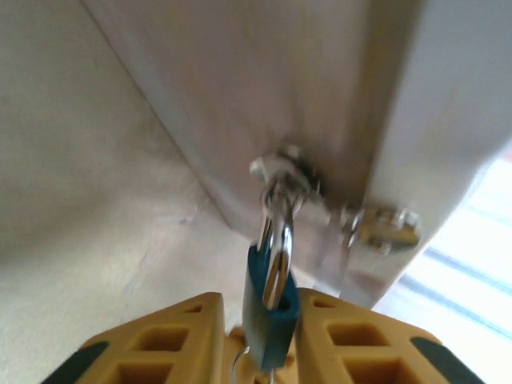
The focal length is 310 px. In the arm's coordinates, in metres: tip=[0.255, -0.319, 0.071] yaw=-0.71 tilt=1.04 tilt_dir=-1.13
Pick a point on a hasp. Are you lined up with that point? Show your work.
Hasp: pixel (287, 172)
Going straight down, the gripper lands at: (129, 225)
Offset right in the picture ≈ 0.021 m
Offset up in the picture ≈ 0.037 m
Picture right, in the arm's axes = (cos(yaw), sin(yaw)) = (cos(-0.71), sin(-0.71)) = (0.758, -0.652)
Picture up, in the arm's axes = (-sin(yaw), cos(yaw)) = (0.652, 0.758)
Move = offset right · picture right + offset up · picture up = 0.021 · (0.758, -0.652) + 0.037 · (0.652, 0.758) = (0.040, 0.014) m
Target = tip + move = (0.255, -0.319) + (0.040, 0.014) = (0.295, -0.305) m
Distance to move = √(0.040² + 0.014²) = 0.042 m
Lined up (within 0.02 m)? 0.042 ≥ 0.02, so no
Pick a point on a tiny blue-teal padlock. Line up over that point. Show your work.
Tiny blue-teal padlock: pixel (270, 316)
Going straight down, the gripper lands at: (129, 225)
Offset right in the picture ≈ -0.006 m, ignoring height (the point only appears right of the landing spot because of the viewpoint)
Offset up in the picture ≈ 0.018 m, ignoring height (the point only appears below the landing spot because of the viewpoint)
Picture right, in the arm's axes = (cos(yaw), sin(yaw)) = (cos(-0.71), sin(-0.71)) = (0.758, -0.652)
Picture up, in the arm's axes = (-sin(yaw), cos(yaw)) = (0.652, 0.758)
Move = offset right · picture right + offset up · picture up = -0.006 · (0.758, -0.652) + 0.018 · (0.652, 0.758) = (0.007, 0.018) m
Target = tip + move = (0.255, -0.319) + (0.007, 0.018) = (0.262, -0.301) m
Distance to move = √(0.007² + 0.018²) = 0.019 m
Lined up already (within 0.02 m)? 0.019 < 0.02, so yes
